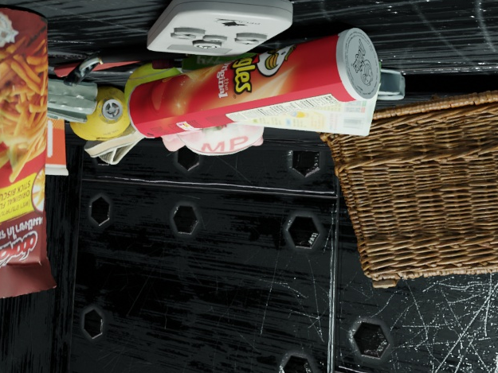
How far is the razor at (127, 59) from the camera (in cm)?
65.9
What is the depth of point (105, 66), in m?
0.715
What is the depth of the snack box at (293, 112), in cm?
67.9
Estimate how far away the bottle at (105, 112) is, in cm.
100.3
